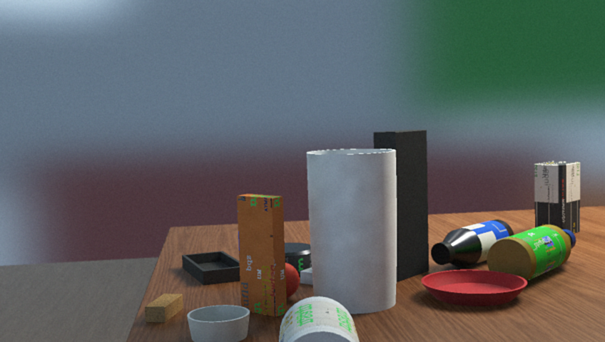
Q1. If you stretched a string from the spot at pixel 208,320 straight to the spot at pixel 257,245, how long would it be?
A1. 9.9 cm

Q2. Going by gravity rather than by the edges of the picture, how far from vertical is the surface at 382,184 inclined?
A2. 0°

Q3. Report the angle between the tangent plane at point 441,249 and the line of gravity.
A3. 0°

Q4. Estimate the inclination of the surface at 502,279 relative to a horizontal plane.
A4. 51°

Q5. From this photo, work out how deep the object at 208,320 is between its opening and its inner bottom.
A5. 2.0 cm

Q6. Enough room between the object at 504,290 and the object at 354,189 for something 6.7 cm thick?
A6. no

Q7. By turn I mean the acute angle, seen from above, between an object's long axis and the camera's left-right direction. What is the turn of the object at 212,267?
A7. 68°

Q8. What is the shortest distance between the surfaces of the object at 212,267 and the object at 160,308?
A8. 11.3 cm

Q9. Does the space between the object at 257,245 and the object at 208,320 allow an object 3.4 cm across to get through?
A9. yes

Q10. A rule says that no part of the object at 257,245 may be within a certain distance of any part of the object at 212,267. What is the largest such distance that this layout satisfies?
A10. 13.0 cm

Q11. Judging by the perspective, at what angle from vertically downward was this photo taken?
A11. 85°

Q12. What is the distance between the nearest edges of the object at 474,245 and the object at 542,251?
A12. 4.2 cm

